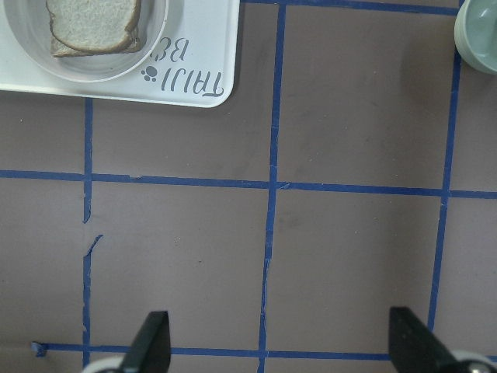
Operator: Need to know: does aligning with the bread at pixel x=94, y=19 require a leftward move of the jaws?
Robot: yes
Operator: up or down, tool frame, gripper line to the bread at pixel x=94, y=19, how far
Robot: 22.2 cm up relative to the gripper axis.
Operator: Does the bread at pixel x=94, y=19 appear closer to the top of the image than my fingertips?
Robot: Yes.
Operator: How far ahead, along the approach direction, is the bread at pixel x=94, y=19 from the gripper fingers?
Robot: The bread at pixel x=94, y=19: 28.4 cm.
